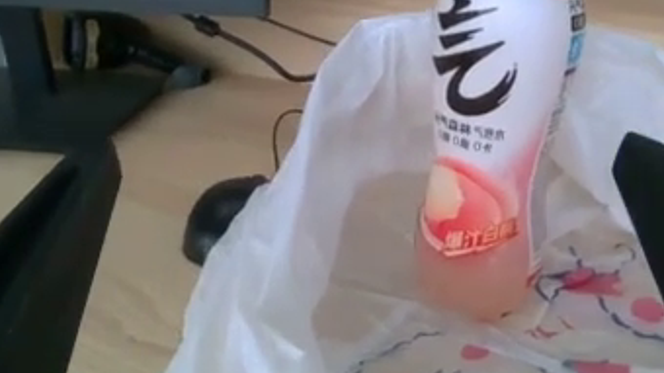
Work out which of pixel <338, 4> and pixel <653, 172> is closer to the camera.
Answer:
Pixel <653, 172>
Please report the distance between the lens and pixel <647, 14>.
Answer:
Roughly 502 millimetres
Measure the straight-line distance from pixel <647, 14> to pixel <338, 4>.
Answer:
Roughly 268 millimetres
